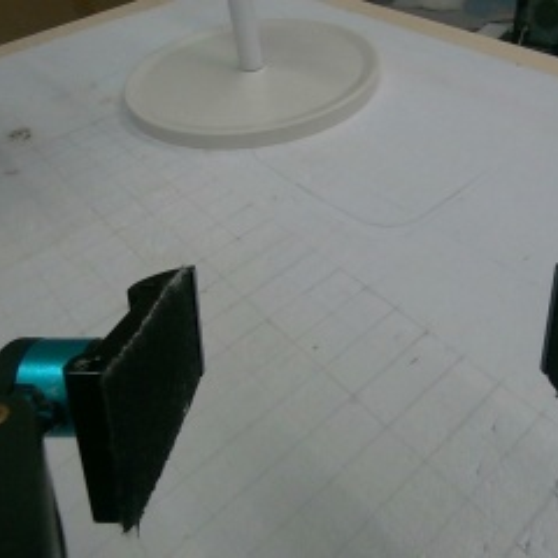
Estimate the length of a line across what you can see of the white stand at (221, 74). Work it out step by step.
True size: about 20.4 cm
Opposite edges: (133, 74), (377, 74)
Size in the image = 377 - 133 = 244 px
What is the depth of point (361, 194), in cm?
30.5
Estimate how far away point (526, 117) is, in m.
0.352
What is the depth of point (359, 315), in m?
0.241
